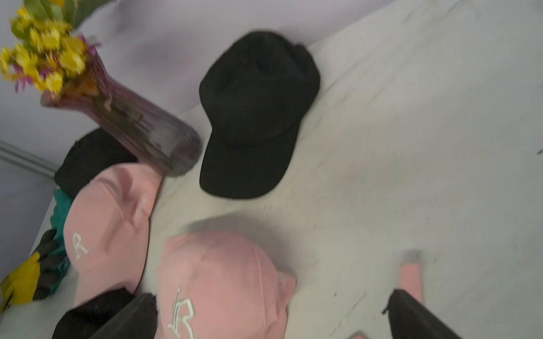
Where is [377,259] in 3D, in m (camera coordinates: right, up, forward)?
(0.110, -0.087, 0.259)

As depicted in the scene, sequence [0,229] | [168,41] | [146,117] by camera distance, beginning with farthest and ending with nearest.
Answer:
[0,229] > [168,41] > [146,117]

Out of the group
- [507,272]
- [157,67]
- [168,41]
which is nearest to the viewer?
[507,272]

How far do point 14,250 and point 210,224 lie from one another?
0.616m

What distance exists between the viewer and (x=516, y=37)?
28.9 cm

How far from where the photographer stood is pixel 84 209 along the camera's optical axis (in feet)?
1.391

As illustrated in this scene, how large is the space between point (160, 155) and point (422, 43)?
44.1 cm

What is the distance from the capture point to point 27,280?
20.09 inches

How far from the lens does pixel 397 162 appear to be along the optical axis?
29.2 cm

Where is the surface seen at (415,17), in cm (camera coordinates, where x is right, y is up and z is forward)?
(21.8, 21.6, 37.1)

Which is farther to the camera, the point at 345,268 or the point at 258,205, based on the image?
the point at 258,205

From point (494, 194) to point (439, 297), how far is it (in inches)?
4.20

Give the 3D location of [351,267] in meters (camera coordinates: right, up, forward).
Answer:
(0.086, -0.098, 0.267)

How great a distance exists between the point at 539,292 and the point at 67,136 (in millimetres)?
887

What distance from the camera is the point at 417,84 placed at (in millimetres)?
322

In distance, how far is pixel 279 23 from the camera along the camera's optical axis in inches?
17.45

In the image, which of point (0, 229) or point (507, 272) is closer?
point (507, 272)

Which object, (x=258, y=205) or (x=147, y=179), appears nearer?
(x=258, y=205)

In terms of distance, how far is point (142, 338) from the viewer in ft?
0.286

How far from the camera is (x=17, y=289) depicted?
20.66 inches

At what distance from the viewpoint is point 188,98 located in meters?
0.562

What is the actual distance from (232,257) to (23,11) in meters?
0.347

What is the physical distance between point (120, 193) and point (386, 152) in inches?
17.83
